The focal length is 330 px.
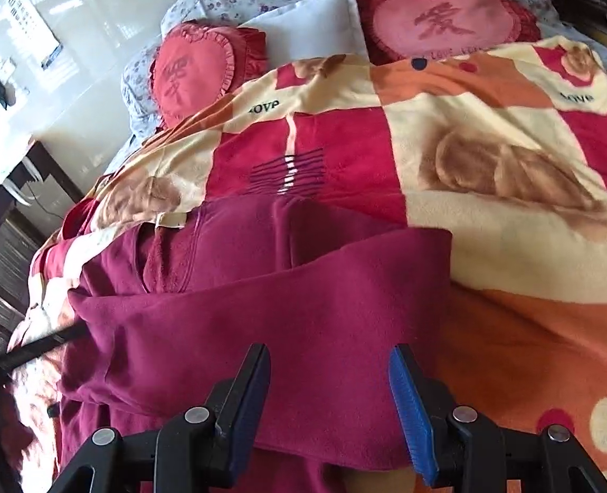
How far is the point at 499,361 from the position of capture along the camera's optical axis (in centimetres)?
18.0

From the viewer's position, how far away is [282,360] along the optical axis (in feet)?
0.64

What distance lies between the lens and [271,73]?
0.52 metres

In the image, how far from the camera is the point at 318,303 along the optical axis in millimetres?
205

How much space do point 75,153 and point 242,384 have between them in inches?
77.81

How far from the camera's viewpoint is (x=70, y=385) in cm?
28.4

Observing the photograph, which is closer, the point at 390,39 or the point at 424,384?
the point at 424,384

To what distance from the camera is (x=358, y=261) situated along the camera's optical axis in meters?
0.20

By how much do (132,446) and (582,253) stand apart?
29.2cm

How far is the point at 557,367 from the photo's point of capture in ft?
0.53

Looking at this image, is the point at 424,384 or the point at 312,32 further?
the point at 312,32

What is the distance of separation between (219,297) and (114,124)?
1.58 m

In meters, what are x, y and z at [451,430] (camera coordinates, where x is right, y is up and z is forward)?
(0.037, -0.046, 0.067)

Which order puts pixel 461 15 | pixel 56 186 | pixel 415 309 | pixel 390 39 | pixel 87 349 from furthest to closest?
1. pixel 56 186
2. pixel 390 39
3. pixel 461 15
4. pixel 87 349
5. pixel 415 309

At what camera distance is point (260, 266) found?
0.826ft

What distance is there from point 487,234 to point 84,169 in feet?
6.60

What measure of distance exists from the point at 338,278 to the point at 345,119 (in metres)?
0.27

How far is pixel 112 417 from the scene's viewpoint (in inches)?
10.16

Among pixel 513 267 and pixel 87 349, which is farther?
pixel 87 349

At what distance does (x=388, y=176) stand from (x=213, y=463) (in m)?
0.31

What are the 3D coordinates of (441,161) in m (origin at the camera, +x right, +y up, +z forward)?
(0.141, 0.090, 0.307)

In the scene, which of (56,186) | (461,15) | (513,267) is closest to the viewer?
(513,267)

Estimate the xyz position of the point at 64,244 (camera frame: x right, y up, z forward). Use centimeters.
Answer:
(-43.3, 1.2, 47.4)
